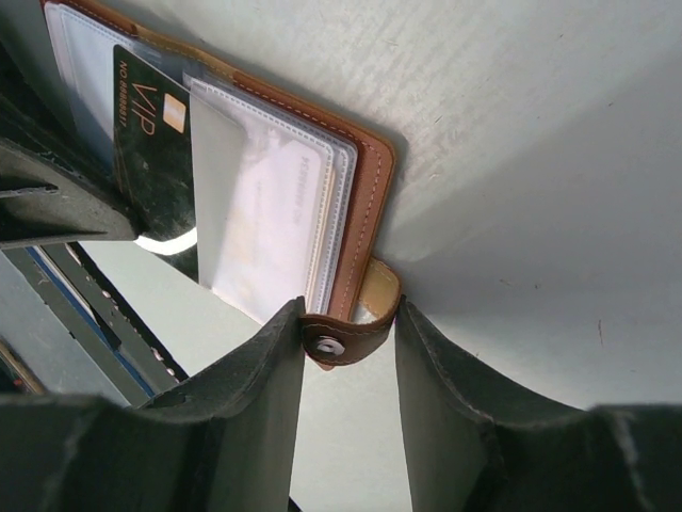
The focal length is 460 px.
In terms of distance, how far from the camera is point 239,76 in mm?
137

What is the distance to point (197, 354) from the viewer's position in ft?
0.900

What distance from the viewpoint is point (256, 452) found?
70mm

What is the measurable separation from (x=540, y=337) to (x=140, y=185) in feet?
0.510

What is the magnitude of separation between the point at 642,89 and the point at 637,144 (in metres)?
0.011

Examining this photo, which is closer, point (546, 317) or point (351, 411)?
point (546, 317)

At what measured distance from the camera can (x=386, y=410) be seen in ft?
0.619

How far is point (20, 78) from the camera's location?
0.638 feet

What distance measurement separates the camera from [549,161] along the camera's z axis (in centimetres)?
10.3

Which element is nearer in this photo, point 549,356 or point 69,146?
point 549,356

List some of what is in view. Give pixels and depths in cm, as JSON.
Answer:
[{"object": "reddish-brown leather folding card holder", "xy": [375, 181], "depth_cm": 12.7}, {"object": "black credit card", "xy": [146, 133], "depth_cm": 16.5}]

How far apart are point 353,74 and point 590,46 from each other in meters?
0.057

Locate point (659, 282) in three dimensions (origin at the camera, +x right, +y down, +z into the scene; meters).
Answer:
(0.072, 0.006, 0.101)

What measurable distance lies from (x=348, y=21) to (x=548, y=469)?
0.108m

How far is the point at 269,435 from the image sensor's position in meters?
0.081

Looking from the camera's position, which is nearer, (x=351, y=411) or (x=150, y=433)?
(x=150, y=433)

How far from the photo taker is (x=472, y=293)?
134 mm

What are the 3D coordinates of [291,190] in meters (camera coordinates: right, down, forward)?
(-0.015, -0.020, 0.139)
